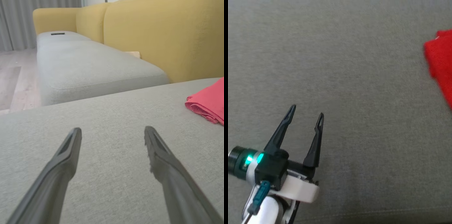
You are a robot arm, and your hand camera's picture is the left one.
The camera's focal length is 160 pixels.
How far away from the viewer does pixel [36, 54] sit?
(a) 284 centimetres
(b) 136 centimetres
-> a
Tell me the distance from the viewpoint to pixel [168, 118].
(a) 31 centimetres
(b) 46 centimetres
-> a
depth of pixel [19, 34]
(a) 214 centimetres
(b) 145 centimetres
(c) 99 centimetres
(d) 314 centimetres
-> d
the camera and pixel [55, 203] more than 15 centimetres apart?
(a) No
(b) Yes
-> a
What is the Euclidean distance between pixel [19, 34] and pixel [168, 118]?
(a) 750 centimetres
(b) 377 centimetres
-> b
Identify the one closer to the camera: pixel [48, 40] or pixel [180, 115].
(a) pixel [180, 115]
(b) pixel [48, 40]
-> a
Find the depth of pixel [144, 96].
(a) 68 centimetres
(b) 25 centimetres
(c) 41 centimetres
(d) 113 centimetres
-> c
